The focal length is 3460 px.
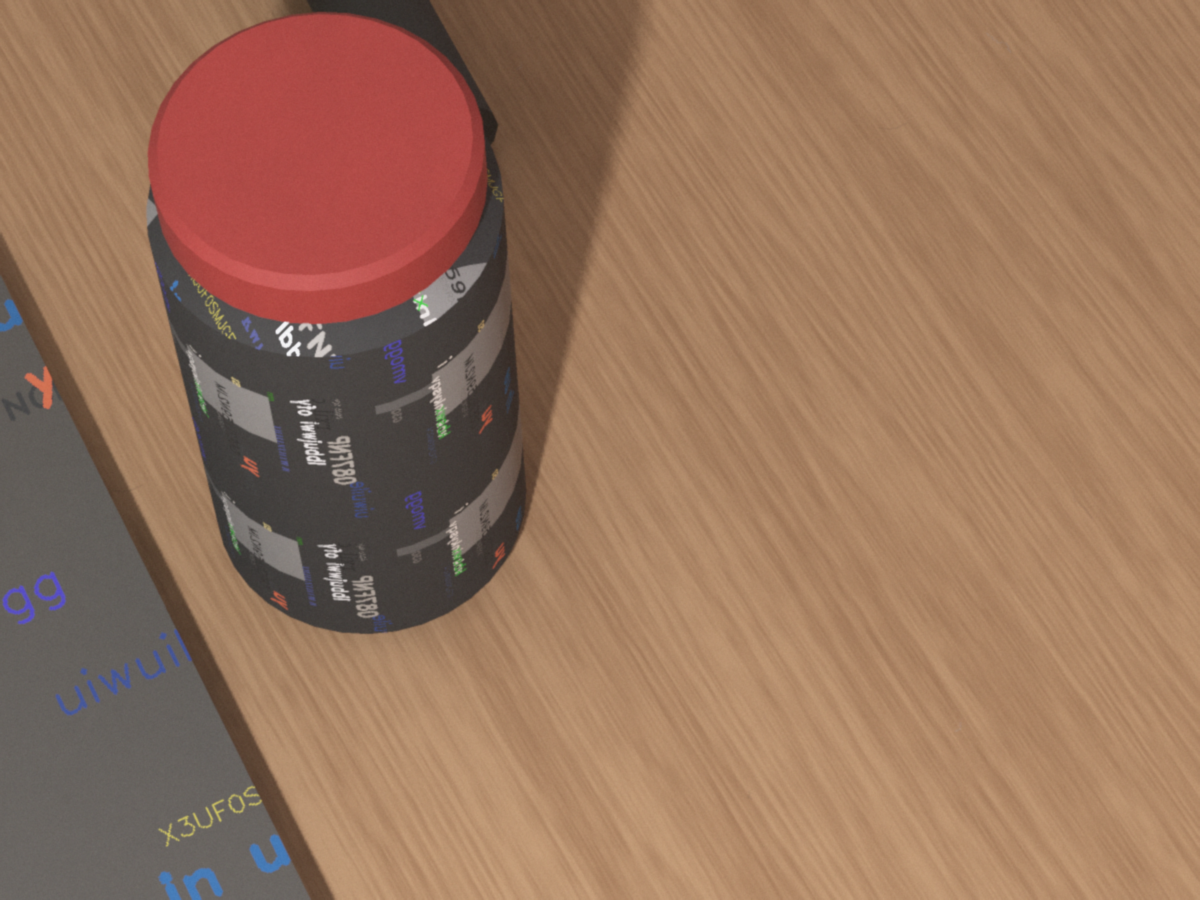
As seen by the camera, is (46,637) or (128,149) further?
(128,149)

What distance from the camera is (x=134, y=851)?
2.239ft

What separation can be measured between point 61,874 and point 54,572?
0.067 m

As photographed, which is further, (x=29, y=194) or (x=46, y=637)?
(x=29, y=194)

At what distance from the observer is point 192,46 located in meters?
0.796

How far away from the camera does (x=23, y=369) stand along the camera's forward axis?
0.738 metres

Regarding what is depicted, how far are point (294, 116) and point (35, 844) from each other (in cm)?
16.2

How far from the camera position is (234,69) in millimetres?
625

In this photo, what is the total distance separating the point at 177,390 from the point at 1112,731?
213 millimetres

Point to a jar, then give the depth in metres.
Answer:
(342, 317), 0.612 metres

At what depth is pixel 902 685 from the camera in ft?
2.338

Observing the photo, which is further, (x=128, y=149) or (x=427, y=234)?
(x=128, y=149)

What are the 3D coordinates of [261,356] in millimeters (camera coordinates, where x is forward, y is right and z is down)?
(621, -61, -17)

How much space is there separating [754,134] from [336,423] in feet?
0.584

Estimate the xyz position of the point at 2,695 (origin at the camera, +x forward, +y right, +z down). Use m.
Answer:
(0.700, -0.121, 0.050)

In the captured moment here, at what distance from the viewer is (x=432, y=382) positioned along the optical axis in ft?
2.093

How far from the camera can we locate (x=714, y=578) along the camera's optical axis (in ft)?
2.381

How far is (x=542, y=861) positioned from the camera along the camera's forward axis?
2.280ft
